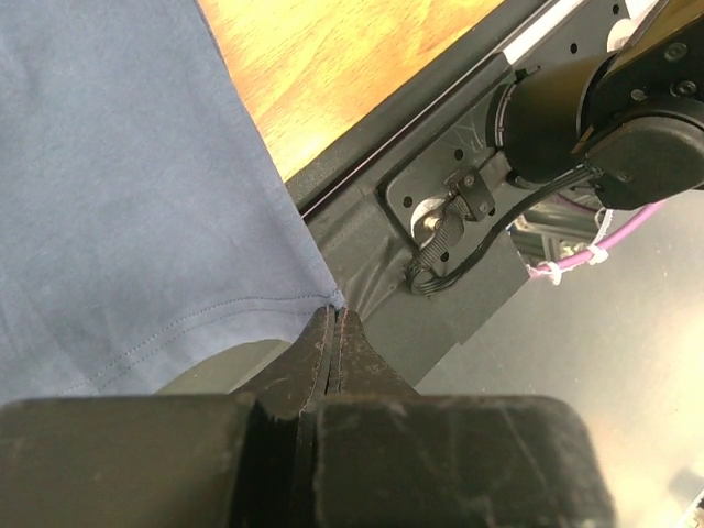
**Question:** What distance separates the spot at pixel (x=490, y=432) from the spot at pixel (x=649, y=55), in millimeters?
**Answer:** 157 millimeters

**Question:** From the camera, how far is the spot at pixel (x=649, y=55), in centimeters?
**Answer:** 13.7 centimeters

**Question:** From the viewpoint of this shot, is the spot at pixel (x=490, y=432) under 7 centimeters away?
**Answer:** yep

